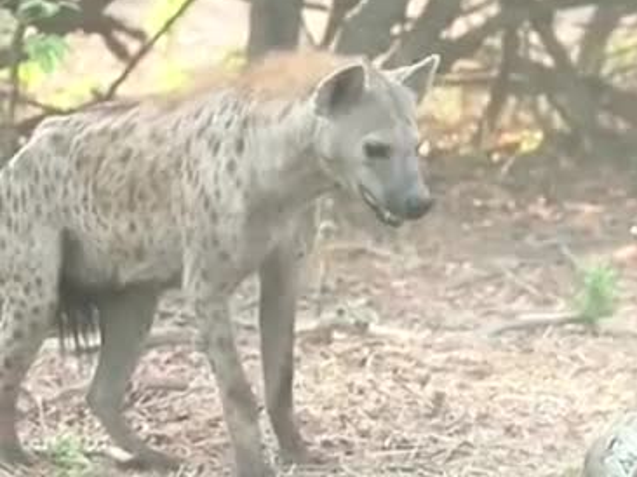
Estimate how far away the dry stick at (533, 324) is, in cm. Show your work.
Endpoints: (488, 330), (593, 319)
Real size ≈ 30.1 cm
Size in the image = √((593 − 488)² + (330 − 319)²) = 106 px
Focal length ≈ 5360 px
Distance = focal length × real size / size in the image = 5360 × 30.1 / 106 = 1522.0 cm
